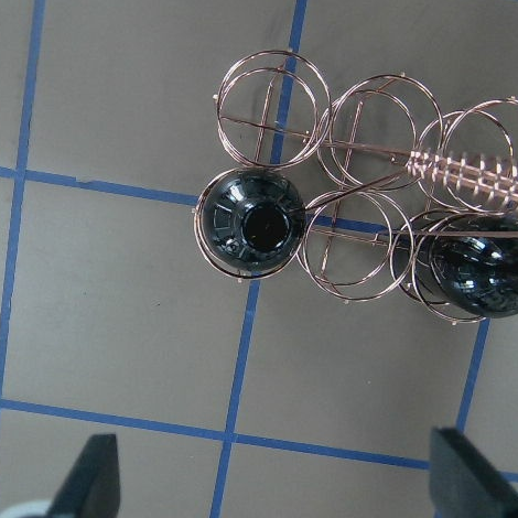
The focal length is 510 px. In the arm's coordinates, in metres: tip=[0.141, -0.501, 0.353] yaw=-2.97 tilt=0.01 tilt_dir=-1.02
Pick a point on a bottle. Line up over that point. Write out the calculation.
Bottle: pixel (490, 276)
Going straight down, the gripper lands at: (247, 283)
Offset right in the picture ≈ 0.156 m
Offset up in the picture ≈ 0.028 m
Picture right, in the arm's axes = (cos(yaw), sin(yaw)) = (cos(-2.97), sin(-2.97)) = (-0.985, -0.171)
Picture up, in the arm's axes = (-sin(yaw), cos(yaw)) = (0.171, -0.985)
Move = offset right × picture right + offset up × picture up = 0.156 × (-0.985, -0.171) + 0.028 × (0.171, -0.985) = (-0.149, -0.054) m
Target = tip + move = (0.141, -0.501) + (-0.149, -0.054) = (-0.008, -0.555) m
Distance to move = √((-0.149)² + (-0.054)²) = 0.158 m
Lined up before moving (within 0.02 m)? 0.158 ≥ 0.02, so no
